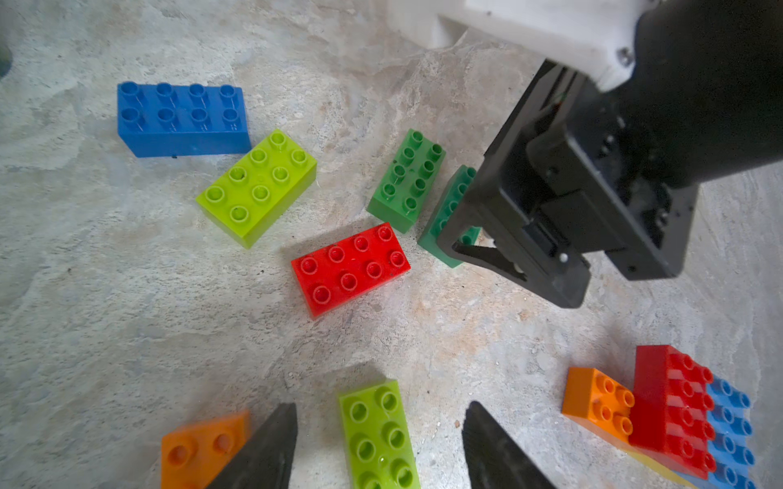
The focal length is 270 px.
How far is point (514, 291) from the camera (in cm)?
19.6
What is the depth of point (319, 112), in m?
0.20
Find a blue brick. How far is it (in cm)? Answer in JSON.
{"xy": [172, 121], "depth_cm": 14.7}
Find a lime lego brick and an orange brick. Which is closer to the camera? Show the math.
Lime lego brick: at (248, 197), depth ≈ 14.9 cm
Orange brick: at (197, 449), depth ≈ 11.2 cm
Compare the depths: 11.2 < 14.9
Closer: orange brick
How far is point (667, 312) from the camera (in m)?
0.23
